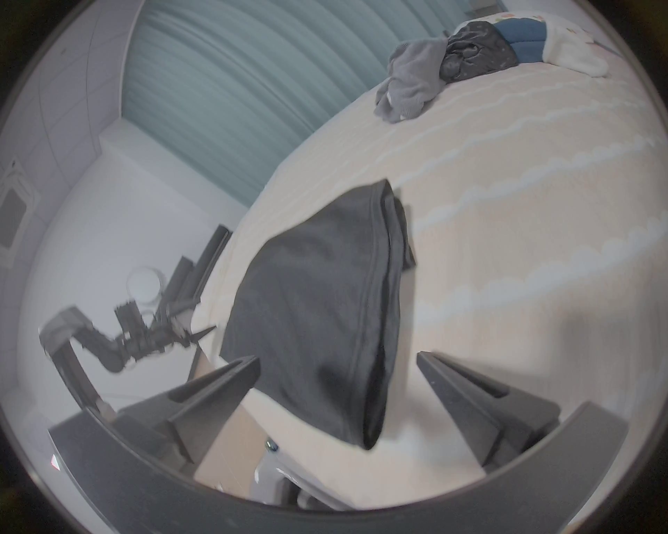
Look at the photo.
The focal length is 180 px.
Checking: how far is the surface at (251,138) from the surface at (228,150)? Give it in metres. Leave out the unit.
0.37
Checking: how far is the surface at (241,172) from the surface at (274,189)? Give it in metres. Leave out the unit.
1.64
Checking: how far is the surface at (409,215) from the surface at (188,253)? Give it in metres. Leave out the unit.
2.77
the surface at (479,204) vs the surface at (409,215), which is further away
surface at (409,215)
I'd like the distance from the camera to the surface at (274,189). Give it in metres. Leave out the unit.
0.78
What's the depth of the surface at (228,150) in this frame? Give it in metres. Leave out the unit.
1.65
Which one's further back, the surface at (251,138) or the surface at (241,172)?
surface at (241,172)
